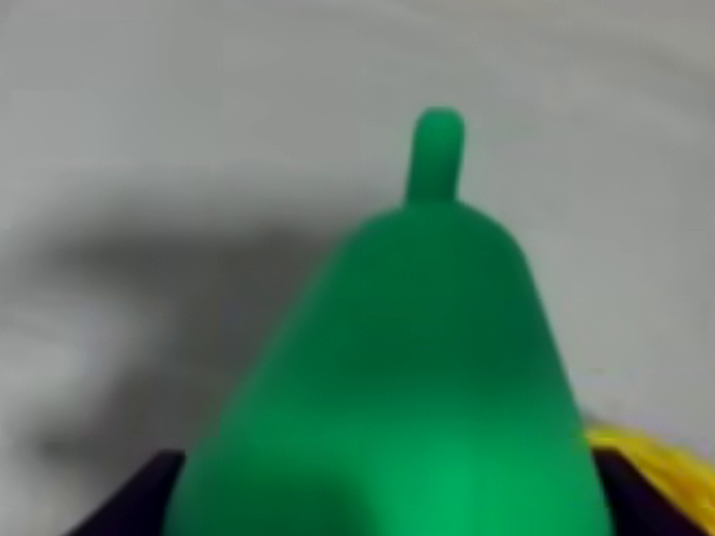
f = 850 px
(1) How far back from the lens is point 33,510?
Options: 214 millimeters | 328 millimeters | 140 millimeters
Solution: 328 millimeters
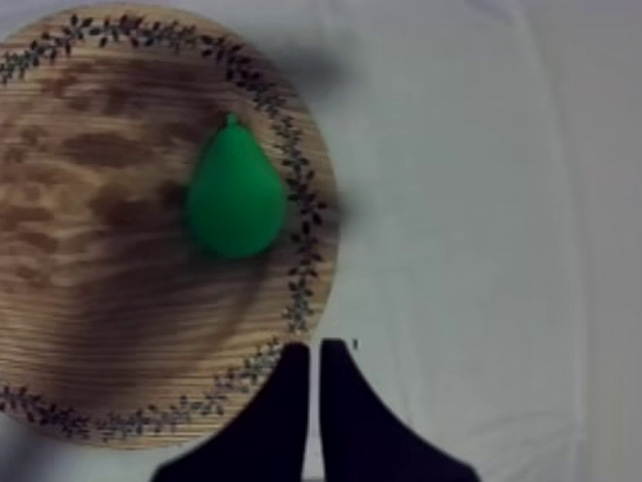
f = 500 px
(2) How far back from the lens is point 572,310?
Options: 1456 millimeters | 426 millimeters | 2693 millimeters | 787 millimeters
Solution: 426 millimeters
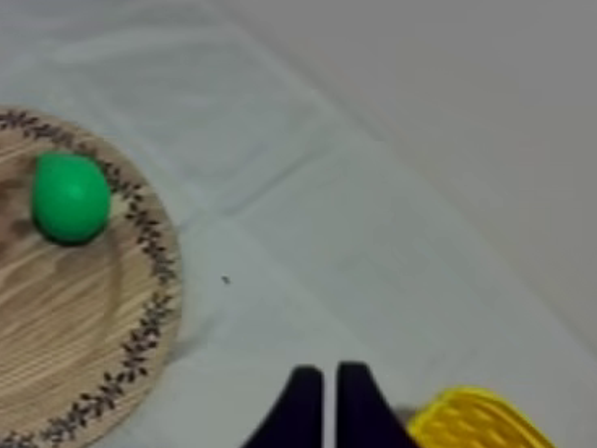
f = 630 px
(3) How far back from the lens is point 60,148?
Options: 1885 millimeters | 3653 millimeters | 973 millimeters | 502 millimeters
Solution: 502 millimeters
